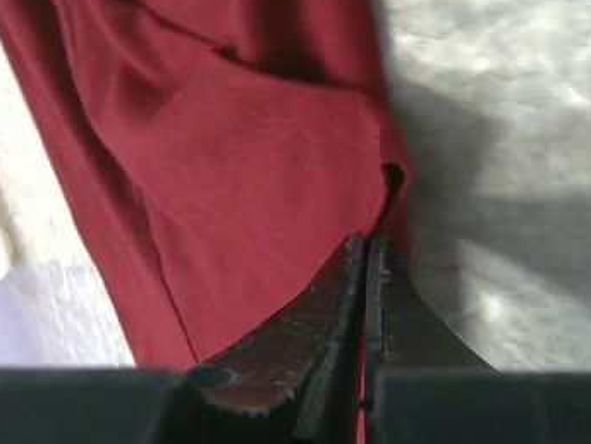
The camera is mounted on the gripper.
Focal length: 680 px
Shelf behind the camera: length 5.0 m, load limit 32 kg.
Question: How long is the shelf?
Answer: The shelf is 5.0 m long.

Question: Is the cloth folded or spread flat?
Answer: The cloth is folded and creased rather than spread flat.

Question: Find the distance between the surface at (x=512, y=19) and the maroon t-shirt at (x=227, y=102).
Answer: ~8.1 cm

Question: How much further away from here is the maroon t-shirt at (x=227, y=102) than the surface at (x=512, y=19)?
Answer: ~5.9 cm

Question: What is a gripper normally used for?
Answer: It is normally used for grasping and moving objects.

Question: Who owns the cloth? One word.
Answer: Unknown

Question: Please verify whether the lens is less than 5 cm from the surface at (x=378, y=331).
Answer: no

